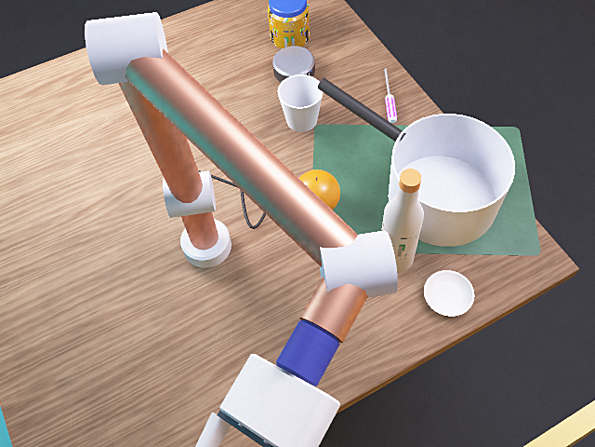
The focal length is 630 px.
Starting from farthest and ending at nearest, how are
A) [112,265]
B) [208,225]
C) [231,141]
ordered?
[112,265] → [208,225] → [231,141]

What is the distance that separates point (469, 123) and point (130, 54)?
65.4 cm

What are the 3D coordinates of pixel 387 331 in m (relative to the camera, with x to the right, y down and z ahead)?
(0.142, 0.170, 0.999)

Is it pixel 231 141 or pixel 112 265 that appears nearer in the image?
pixel 231 141

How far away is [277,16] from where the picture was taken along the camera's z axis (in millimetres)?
1266

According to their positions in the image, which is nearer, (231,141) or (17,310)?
(231,141)

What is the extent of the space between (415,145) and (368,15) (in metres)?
1.584

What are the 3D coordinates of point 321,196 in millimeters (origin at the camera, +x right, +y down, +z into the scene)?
(40, -46, 1058)

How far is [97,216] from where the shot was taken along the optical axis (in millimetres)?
1136

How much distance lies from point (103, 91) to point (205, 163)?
0.944 ft

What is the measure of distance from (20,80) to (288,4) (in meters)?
0.569

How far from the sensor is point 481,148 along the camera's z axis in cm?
110.6

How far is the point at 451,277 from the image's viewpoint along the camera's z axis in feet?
3.390

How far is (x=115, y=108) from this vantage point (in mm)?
1268

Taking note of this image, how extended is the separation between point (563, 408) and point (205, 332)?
1159mm

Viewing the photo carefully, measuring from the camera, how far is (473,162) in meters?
1.144

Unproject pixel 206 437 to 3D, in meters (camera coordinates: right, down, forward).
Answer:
(-0.084, 0.198, 0.591)

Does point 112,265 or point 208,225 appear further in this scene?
point 112,265

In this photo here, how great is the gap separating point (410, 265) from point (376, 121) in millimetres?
250

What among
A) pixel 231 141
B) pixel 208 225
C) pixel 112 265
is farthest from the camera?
pixel 112 265

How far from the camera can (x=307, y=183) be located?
1.065 metres

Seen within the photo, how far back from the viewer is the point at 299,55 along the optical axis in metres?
1.276

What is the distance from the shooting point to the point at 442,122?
1091 millimetres
